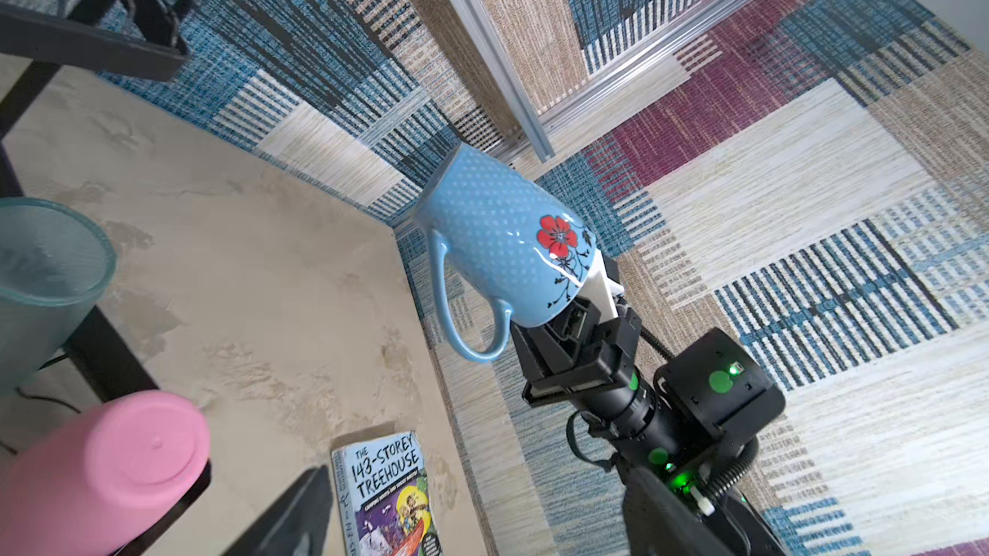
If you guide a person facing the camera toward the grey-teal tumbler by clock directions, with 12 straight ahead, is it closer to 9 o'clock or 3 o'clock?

3 o'clock

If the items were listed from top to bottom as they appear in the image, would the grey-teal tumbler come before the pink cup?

yes

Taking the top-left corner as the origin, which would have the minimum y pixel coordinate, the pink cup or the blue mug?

the blue mug

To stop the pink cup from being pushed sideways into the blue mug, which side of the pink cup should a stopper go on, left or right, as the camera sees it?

right

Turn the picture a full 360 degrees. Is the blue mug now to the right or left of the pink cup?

right

